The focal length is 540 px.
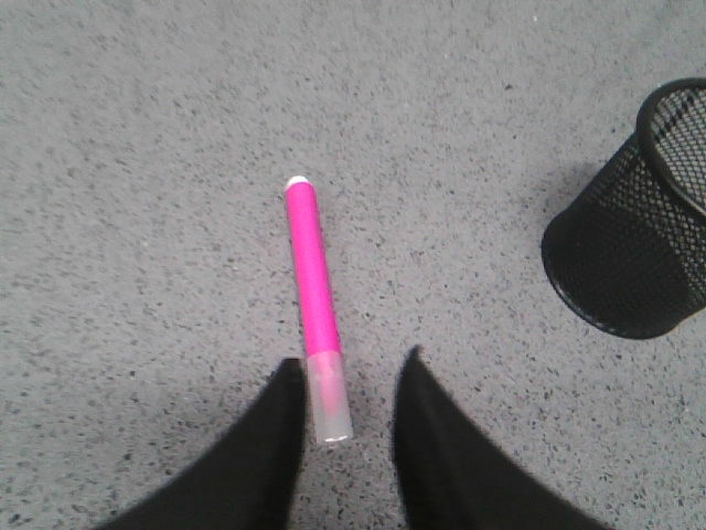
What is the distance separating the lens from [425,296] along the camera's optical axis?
0.27 metres

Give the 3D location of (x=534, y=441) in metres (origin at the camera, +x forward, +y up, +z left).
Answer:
(0.246, -0.089, -0.081)

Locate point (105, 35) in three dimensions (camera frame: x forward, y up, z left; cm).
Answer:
(32.7, 12.3, 14.8)

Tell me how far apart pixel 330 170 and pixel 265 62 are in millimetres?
90

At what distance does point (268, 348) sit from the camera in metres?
0.25

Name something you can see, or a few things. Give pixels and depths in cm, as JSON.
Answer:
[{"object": "magenta pen", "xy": [312, 293], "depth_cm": 25.1}]

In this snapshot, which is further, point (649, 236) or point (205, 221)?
point (205, 221)

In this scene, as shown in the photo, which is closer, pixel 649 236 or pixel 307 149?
pixel 649 236

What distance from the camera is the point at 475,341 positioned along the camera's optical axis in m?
0.27

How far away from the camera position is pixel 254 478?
0.07 metres

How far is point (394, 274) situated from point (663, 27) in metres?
0.33

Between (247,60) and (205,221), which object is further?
(247,60)

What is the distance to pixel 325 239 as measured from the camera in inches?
11.10

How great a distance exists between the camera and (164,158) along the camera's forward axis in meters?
0.29

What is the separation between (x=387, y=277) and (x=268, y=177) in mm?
85

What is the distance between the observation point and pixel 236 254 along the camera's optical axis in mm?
269

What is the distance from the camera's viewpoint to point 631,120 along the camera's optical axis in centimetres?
36.7

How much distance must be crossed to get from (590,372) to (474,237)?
8.8 centimetres
